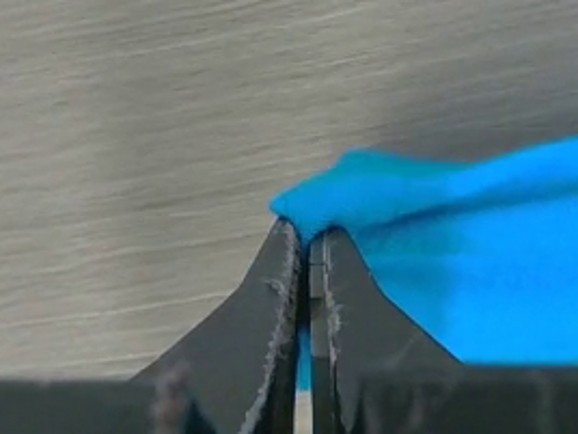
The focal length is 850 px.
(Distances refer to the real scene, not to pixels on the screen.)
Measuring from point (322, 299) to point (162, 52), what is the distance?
372mm

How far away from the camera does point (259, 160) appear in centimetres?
44.8

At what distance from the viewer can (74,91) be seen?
1.529 feet

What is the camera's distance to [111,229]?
1.508ft

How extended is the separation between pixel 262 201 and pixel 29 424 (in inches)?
16.30

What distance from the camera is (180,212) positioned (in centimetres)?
45.4

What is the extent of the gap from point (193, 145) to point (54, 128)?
0.079 m

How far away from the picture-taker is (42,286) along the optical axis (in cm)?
46.5

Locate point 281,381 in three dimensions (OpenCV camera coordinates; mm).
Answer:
(-1, 15, 82)

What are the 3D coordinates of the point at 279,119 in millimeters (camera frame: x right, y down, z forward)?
(-5, -52, 447)

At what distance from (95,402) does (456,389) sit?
0.56 inches

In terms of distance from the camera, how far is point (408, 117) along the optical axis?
436mm

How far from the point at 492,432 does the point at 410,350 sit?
0.058m

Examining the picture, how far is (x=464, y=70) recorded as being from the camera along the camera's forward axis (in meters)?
0.432

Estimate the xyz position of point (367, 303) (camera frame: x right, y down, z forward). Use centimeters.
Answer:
(1.0, 1.0, 10.5)

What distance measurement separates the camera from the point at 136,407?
0.112ft

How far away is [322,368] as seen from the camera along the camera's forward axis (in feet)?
0.292

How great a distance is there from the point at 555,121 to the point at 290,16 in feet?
0.491
